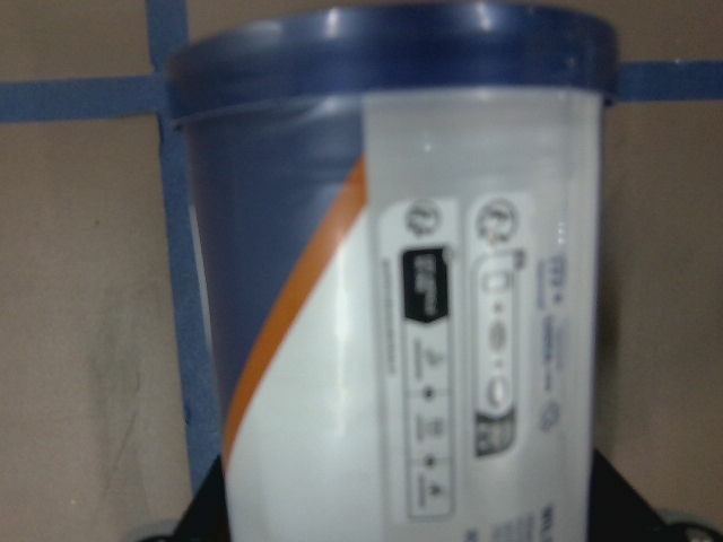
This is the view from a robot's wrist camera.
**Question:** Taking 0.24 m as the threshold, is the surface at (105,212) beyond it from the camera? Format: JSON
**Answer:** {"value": false}

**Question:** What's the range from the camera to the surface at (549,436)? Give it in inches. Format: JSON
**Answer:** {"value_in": 3.1}

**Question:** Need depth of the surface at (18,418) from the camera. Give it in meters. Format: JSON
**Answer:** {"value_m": 0.154}

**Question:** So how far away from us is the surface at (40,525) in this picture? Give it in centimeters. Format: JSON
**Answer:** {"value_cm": 16.0}

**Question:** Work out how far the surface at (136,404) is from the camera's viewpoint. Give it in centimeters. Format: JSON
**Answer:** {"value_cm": 15.4}

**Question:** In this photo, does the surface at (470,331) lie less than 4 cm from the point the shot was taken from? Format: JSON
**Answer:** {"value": false}

